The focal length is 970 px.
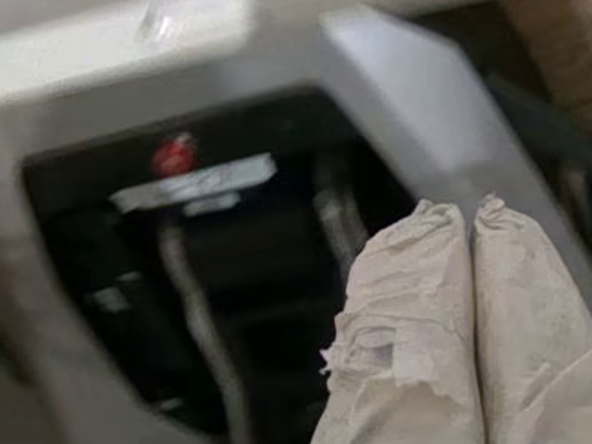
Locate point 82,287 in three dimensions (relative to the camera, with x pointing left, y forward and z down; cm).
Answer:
(17.6, 83.0, 5.6)

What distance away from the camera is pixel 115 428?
36.20 inches

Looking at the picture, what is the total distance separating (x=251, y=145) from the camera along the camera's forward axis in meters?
0.717

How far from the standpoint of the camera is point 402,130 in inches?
26.69

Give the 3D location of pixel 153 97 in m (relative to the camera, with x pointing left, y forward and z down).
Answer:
(0.098, 0.702, -0.086)

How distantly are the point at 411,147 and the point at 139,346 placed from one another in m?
0.324

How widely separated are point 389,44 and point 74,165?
0.847 feet

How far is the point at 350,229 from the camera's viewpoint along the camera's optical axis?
2.442 feet

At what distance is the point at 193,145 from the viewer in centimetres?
72.4

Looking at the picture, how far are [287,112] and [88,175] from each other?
167mm

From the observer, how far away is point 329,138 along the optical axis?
2.304 ft

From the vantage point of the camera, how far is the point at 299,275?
78.2 cm

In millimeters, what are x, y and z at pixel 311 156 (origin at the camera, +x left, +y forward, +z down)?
(-14, 718, -48)

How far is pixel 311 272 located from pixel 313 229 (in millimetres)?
43

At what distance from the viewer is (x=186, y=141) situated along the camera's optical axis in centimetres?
72.4

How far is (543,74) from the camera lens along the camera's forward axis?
90.5cm
